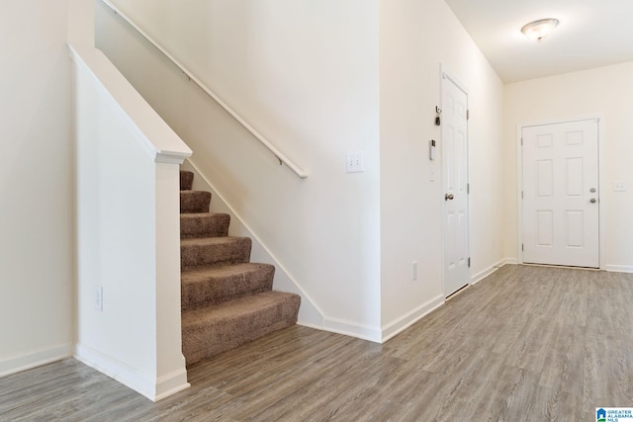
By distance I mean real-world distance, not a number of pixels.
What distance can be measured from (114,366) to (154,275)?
0.57 meters

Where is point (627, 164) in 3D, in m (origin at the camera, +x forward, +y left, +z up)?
(4.58, -3.81, 0.57)

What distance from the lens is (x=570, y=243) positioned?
4922 mm

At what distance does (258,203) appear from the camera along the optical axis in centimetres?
283

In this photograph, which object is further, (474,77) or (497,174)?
(497,174)

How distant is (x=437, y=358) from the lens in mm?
2004

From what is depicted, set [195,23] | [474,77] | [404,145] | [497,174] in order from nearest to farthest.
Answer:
1. [404,145]
2. [195,23]
3. [474,77]
4. [497,174]

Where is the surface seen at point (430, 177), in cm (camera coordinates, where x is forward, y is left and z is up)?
(299, -91, 27)

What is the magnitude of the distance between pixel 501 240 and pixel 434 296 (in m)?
2.81

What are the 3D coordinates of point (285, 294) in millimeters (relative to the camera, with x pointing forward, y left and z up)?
(2582, 215, -573)

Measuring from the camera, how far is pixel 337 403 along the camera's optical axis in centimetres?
155

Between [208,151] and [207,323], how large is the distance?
5.50ft

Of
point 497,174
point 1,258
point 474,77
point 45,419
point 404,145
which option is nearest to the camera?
point 45,419

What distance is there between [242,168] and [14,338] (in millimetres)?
1717

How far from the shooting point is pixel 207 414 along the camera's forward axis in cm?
146

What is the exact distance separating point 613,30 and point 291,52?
3424 millimetres

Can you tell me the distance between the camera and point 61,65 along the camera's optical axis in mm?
2043

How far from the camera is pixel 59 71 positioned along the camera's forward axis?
204 cm

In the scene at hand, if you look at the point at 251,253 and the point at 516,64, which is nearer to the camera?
the point at 251,253

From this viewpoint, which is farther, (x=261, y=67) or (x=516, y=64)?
(x=516, y=64)

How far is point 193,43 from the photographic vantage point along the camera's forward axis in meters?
3.30

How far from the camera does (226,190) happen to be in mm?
3057

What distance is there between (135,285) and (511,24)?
13.1 ft
